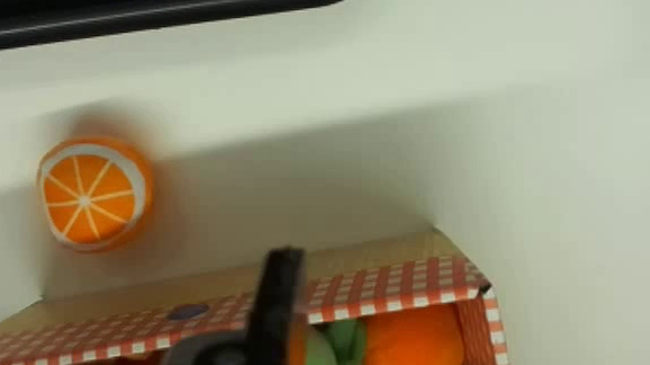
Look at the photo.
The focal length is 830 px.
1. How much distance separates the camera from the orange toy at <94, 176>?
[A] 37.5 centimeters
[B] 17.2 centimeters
[A]
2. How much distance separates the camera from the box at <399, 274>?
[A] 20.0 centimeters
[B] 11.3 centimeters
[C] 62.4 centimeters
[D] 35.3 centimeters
[D]
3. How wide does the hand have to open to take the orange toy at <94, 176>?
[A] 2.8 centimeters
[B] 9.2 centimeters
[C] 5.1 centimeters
[C]
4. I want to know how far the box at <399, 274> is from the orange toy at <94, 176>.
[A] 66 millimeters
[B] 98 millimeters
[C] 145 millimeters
[C]
